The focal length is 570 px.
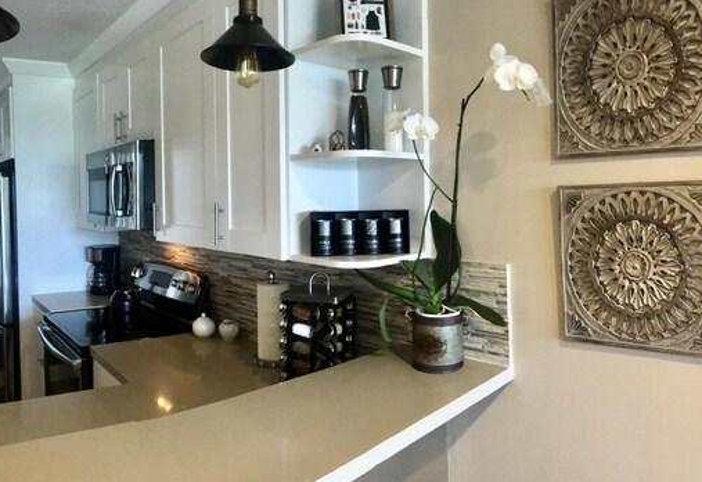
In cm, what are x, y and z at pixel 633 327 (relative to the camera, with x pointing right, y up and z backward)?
(66, -20, -135)

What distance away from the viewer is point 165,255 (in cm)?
330

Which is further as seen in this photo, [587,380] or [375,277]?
[375,277]

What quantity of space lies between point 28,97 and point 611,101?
142 inches

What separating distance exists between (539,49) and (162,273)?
2.23m

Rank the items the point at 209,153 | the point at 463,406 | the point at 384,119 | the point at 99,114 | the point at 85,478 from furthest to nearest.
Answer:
the point at 99,114 > the point at 209,153 > the point at 384,119 > the point at 463,406 > the point at 85,478

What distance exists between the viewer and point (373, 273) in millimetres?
1918

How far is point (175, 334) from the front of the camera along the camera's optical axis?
9.01 feet

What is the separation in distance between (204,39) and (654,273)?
1675mm

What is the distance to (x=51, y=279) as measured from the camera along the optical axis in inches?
149

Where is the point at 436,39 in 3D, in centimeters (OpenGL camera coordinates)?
(25, 60, -168)

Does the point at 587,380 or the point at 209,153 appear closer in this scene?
the point at 587,380

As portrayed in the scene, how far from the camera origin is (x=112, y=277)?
3.84 m

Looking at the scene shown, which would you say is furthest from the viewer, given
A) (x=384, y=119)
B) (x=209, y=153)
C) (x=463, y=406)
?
(x=209, y=153)

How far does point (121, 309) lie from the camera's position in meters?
3.03

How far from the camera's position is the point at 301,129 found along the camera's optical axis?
5.63ft

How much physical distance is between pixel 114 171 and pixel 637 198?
2382mm

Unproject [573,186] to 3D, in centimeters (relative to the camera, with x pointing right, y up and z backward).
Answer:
(55, 14, -142)

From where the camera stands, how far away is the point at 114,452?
1109mm

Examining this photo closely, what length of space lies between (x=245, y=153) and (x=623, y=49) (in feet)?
3.77

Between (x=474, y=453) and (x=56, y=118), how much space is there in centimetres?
342

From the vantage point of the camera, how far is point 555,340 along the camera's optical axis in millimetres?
1497

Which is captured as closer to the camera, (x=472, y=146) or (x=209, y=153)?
(x=472, y=146)
